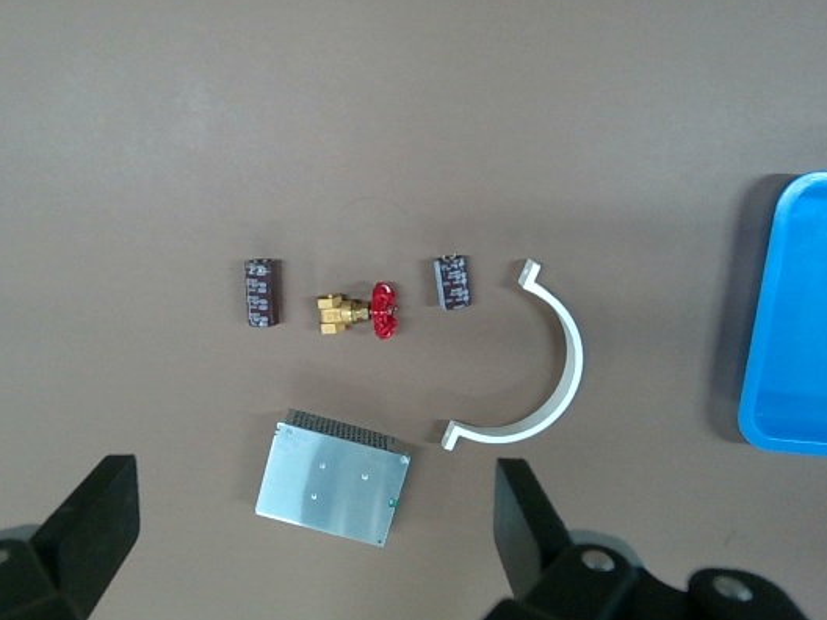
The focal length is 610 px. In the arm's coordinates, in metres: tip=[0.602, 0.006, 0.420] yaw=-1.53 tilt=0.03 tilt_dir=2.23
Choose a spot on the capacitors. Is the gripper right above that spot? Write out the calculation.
Capacitors: pixel (262, 290)
Where the gripper would land: (355, 279)
Gap right in the picture ≈ -0.085 m
Gap up in the picture ≈ -0.005 m
Picture right, in the arm's axes = (cos(yaw), sin(yaw)) = (cos(-1.53), sin(-1.53)) = (0.041, -0.999)
Picture up, in the arm's axes = (-sin(yaw), cos(yaw)) = (0.999, 0.041)
Move = gap right × picture right + gap up × picture up = -0.085 × (0.041, -0.999) + (-0.005) × (0.999, 0.041) = (-0.008, 0.085) m
Target = tip + move = (0.602, 0.006) + (-0.008, 0.085) = (0.594, 0.091) m
Distance to move = √((-0.008)² + 0.085²) = 0.085 m
Lined up (within 0.02 m)? 0.085 ≥ 0.02, so no
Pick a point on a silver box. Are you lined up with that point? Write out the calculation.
Silver box: pixel (332, 487)
Where the gripper would land: (355, 279)
Gap right in the picture ≈ -0.026 m
Gap up in the picture ≈ -0.197 m
Picture right, in the arm's axes = (cos(yaw), sin(yaw)) = (cos(-1.53), sin(-1.53)) = (0.041, -0.999)
Picture up, in the arm's axes = (-sin(yaw), cos(yaw)) = (0.999, 0.041)
Move = gap right × picture right + gap up × picture up = -0.026 × (0.041, -0.999) + (-0.197) × (0.999, 0.041) = (-0.198, 0.018) m
Target = tip + move = (0.602, 0.006) + (-0.198, 0.018) = (0.404, 0.024) m
Distance to move = √((-0.198)² + 0.018²) = 0.199 m
Lined up (within 0.02 m)? 0.199 ≥ 0.02, so no
